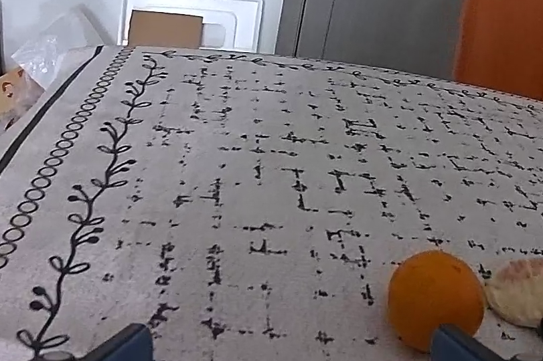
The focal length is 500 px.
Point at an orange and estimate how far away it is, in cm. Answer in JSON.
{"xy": [435, 289], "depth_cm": 18.3}
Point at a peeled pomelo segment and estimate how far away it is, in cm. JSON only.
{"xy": [525, 289], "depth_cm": 21.8}
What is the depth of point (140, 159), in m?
0.278
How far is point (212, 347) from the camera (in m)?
0.178
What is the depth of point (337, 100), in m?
0.393
